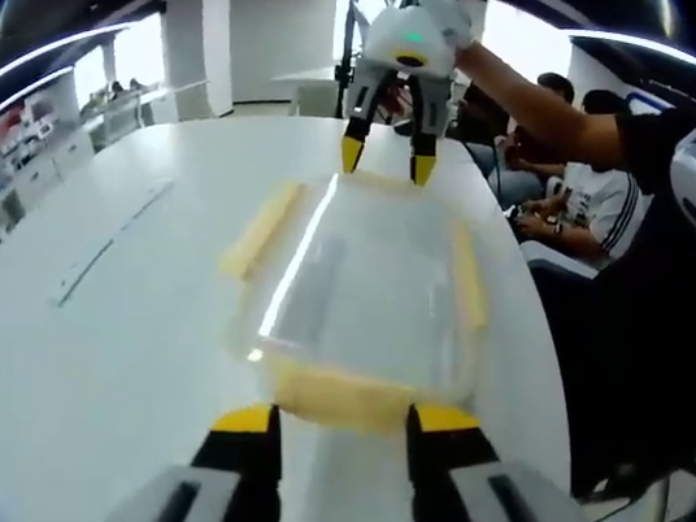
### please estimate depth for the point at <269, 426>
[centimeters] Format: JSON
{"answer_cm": 8.5}

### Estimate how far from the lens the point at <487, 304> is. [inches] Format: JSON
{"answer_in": 10.2}

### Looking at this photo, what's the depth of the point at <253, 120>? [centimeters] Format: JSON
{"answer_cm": 69.9}

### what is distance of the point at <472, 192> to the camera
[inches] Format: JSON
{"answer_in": 17.6}

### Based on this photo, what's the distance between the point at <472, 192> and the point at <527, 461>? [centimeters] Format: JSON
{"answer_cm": 42.5}

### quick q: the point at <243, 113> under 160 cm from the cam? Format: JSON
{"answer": false}

